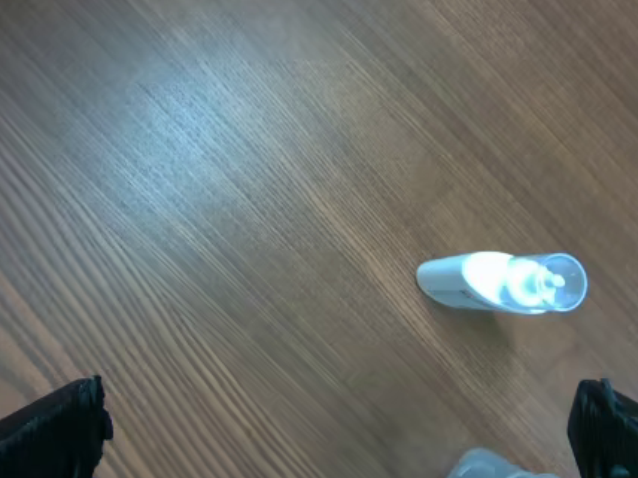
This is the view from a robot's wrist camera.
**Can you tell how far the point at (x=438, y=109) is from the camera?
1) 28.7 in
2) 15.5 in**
2

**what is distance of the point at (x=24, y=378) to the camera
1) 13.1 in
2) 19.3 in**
1

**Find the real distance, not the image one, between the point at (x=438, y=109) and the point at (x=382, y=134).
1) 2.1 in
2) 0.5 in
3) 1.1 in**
1

